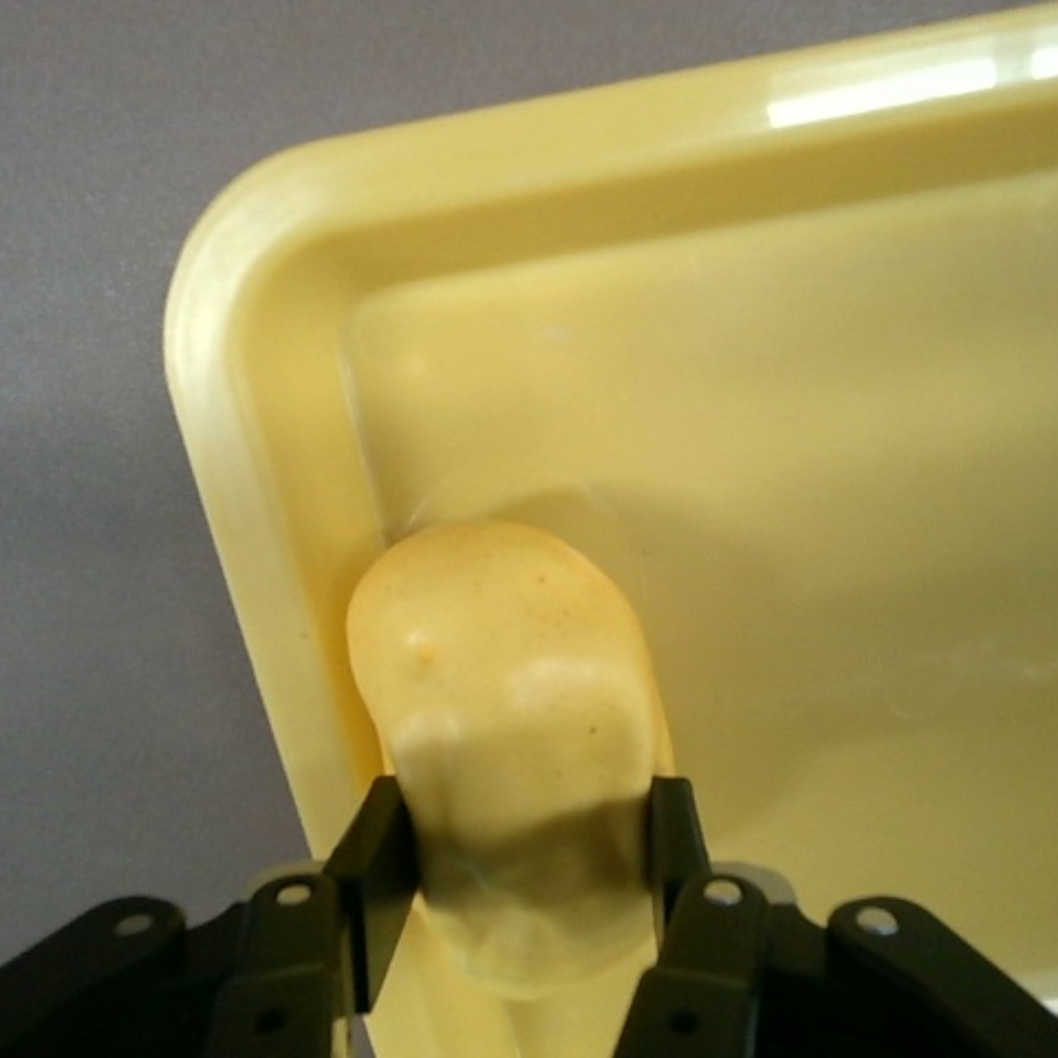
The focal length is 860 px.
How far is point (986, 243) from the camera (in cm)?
17.7
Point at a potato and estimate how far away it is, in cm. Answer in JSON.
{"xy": [499, 655], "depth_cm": 15.5}
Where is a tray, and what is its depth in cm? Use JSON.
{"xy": [876, 347], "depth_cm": 18.2}
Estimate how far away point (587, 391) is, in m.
0.185
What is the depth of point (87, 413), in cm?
18.6
